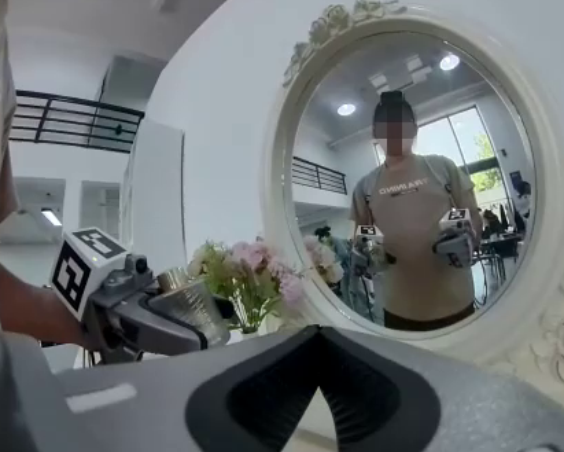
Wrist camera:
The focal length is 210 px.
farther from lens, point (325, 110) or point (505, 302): point (325, 110)
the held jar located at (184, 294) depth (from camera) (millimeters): 200
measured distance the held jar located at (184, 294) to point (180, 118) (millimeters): 1379
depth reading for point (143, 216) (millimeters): 934
